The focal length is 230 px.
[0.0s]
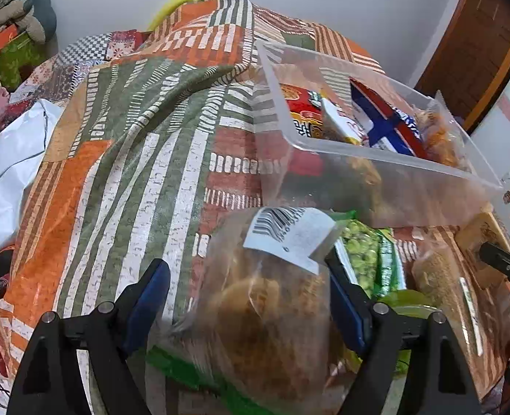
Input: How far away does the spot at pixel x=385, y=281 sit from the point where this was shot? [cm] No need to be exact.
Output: 11
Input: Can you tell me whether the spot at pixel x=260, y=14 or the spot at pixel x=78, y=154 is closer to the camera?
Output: spot at pixel x=78, y=154
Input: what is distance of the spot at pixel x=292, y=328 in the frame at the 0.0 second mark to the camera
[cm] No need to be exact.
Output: 6
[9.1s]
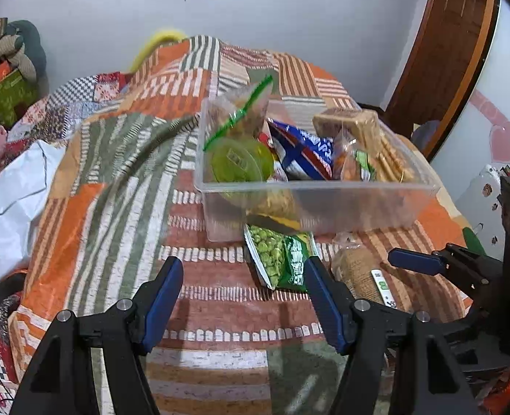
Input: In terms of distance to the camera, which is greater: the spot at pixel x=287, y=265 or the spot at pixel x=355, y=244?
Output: spot at pixel x=355, y=244
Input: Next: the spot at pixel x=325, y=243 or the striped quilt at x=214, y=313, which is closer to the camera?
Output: striped quilt at x=214, y=313
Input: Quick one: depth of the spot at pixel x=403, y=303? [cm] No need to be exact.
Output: 16
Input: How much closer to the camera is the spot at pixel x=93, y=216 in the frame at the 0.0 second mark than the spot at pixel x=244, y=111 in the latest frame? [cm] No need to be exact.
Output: 3
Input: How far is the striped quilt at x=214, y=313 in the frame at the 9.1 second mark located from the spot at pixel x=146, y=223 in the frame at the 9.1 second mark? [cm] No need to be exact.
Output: 11
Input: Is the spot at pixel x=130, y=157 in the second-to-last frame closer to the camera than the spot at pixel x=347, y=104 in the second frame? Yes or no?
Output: yes
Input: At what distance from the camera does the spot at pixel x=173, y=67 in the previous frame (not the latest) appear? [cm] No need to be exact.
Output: 20
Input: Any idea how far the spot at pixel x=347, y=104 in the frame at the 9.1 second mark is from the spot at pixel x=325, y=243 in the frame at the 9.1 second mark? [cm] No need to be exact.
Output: 54
